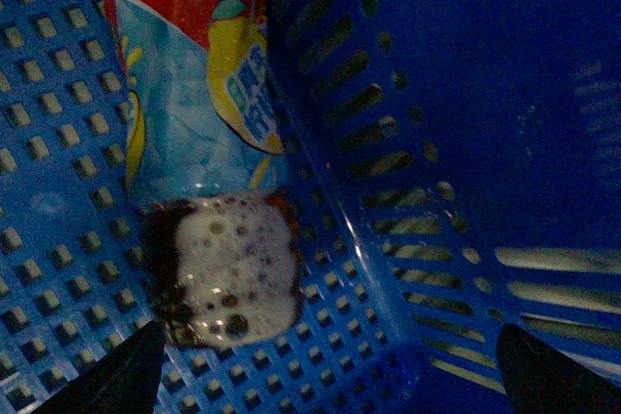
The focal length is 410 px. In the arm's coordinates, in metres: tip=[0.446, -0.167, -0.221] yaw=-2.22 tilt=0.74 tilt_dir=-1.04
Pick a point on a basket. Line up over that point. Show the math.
Basket: pixel (426, 129)
Where the gripper would land: (268, 328)
Gap right in the image ≈ 0.052 m
Gap up in the image ≈ 0.074 m
Image right, in the arm's axes = (cos(yaw), sin(yaw)) = (cos(-2.22), sin(-2.22)) = (-0.605, -0.797)
Image up, in the arm's axes = (-sin(yaw), cos(yaw)) = (0.797, -0.605)
Move = gap right · image right + gap up · image up = 0.052 · (-0.605, -0.797) + 0.074 · (0.797, -0.605) = (0.028, -0.086) m
New position = tip + move = (0.446, -0.167) + (0.028, -0.086) = (0.474, -0.253) m
Distance to move = √(0.028² + (-0.086)²) = 0.090 m
Lined up already (within 0.02 m)? 0.090 ≥ 0.02, so no
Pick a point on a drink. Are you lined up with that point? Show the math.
Drink: pixel (217, 191)
Where the gripper would land: (268, 328)
Gap right in the image ≈ -0.022 m
Gap up in the image ≈ 0.046 m
Image right, in the arm's axes = (cos(yaw), sin(yaw)) = (cos(-2.22), sin(-2.22)) = (-0.605, -0.797)
Image up, in the arm's axes = (-sin(yaw), cos(yaw)) = (0.797, -0.605)
Move = gap right · image right + gap up · image up = -0.022 · (-0.605, -0.797) + 0.046 · (0.797, -0.605) = (0.050, -0.010) m
New position = tip + move = (0.446, -0.167) + (0.050, -0.010) = (0.496, -0.177) m
Distance to move = √(0.050² + (-0.010)²) = 0.051 m
Lined up (within 0.02 m)? 0.051 ≥ 0.02, so no
